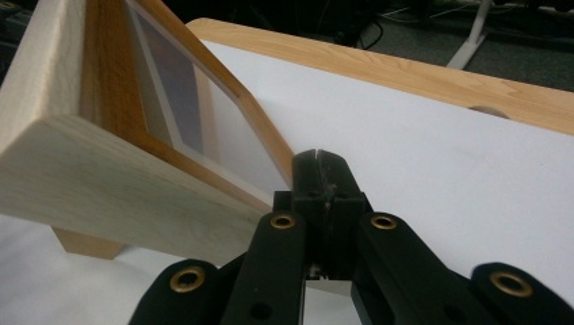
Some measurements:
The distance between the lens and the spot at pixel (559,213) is 0.214m.
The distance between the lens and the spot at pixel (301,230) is 0.069m.
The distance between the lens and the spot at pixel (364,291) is 0.073m.
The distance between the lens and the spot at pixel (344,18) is 1.502m.
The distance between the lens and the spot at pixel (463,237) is 0.212m.
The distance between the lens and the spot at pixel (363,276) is 0.073m.
